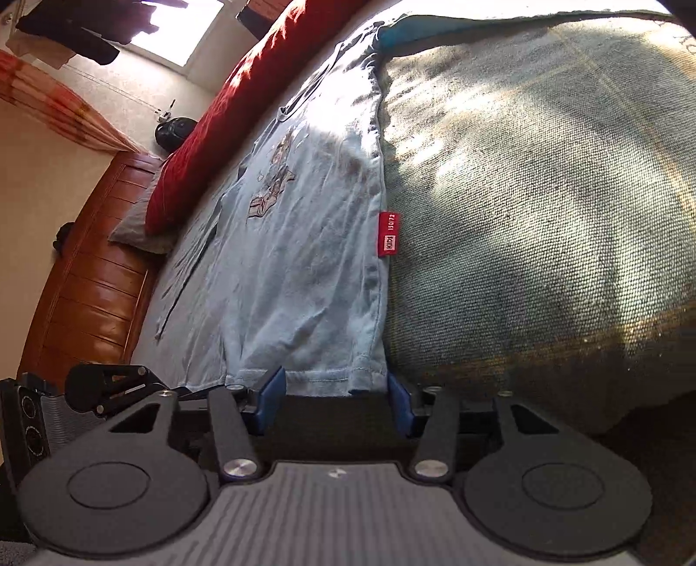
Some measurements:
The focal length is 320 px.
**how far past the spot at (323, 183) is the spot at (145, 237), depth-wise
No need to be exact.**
Roughly 1074 mm

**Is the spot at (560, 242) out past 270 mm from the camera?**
No

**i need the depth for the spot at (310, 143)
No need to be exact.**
Roughly 323 mm

